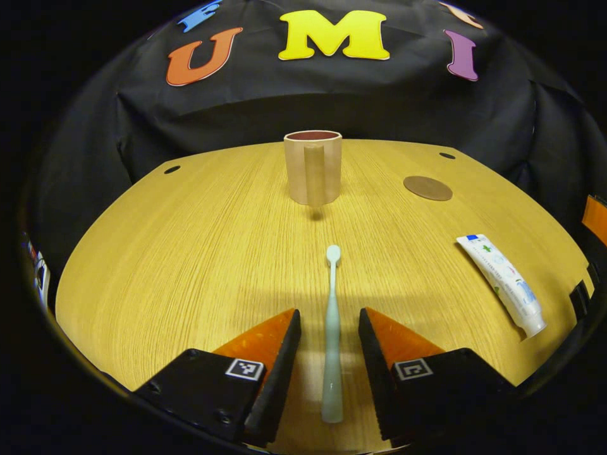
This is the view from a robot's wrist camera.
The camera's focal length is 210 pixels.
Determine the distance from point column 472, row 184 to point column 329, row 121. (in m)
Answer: 0.455 metres
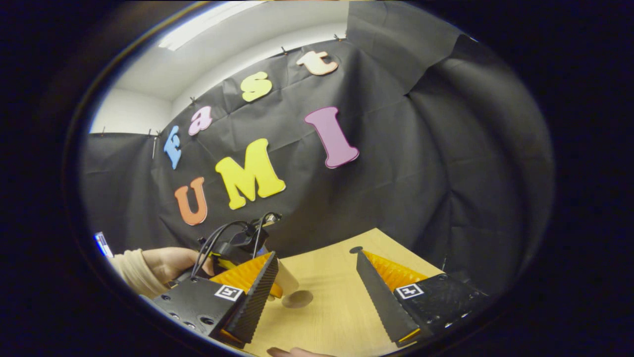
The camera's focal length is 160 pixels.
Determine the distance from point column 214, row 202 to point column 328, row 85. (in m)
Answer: 0.960 metres
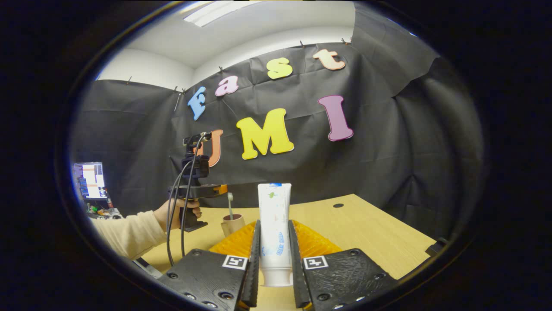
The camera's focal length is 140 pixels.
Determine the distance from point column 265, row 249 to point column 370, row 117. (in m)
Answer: 0.864 metres
